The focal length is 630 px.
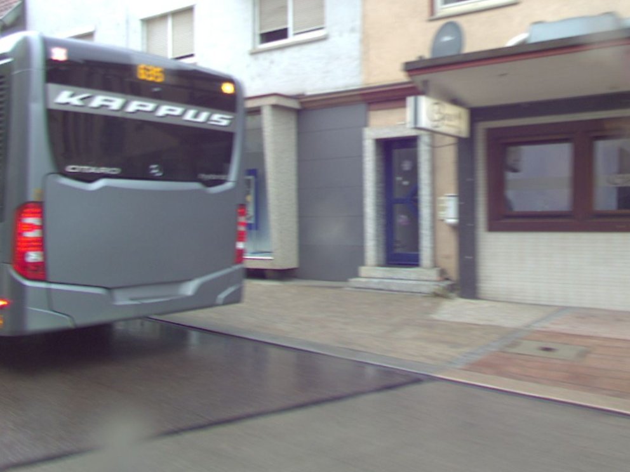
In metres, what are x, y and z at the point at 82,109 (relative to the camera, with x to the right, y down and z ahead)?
(-2.07, -1.12, 5.98)

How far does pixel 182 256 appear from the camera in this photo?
22.6 feet

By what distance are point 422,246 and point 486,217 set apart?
1.43 m

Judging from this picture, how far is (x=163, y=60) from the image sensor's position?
6.74 metres

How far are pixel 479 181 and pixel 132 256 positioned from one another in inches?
192

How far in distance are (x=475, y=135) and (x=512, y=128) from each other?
22.1 inches

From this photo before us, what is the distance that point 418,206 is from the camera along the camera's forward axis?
10.3 metres

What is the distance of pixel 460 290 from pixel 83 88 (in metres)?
5.84

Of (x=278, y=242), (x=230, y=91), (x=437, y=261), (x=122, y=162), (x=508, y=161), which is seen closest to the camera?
(x=122, y=162)

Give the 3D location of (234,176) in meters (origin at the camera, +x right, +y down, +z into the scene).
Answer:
(-0.90, -0.67, 7.37)

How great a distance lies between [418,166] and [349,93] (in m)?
1.87

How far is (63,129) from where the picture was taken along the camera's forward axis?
19.9ft

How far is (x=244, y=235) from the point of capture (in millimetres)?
7564

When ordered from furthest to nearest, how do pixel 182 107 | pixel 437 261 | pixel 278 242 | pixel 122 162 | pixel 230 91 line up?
pixel 278 242, pixel 437 261, pixel 230 91, pixel 182 107, pixel 122 162

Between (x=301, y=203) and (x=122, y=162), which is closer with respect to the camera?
(x=122, y=162)

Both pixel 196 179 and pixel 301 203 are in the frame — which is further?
pixel 301 203

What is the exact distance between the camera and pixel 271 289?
10707 millimetres

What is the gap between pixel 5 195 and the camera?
19.6ft

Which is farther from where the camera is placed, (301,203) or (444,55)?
(301,203)

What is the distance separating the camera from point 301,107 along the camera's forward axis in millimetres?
11566

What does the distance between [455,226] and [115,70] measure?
5.56m

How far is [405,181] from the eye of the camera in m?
11.4

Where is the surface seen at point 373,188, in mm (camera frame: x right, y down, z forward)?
(1000, -788, 10601)
